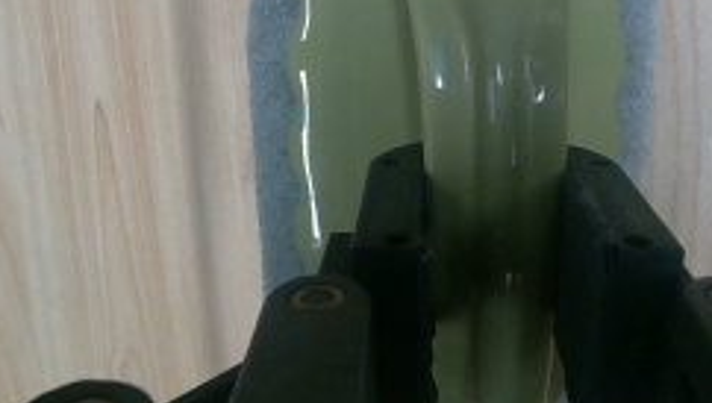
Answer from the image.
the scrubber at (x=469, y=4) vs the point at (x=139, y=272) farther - the point at (x=139, y=272)
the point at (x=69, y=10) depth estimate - 221 mm
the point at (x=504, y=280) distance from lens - 96 mm
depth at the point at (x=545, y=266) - 96 mm
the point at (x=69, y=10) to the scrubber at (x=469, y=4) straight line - 174 mm
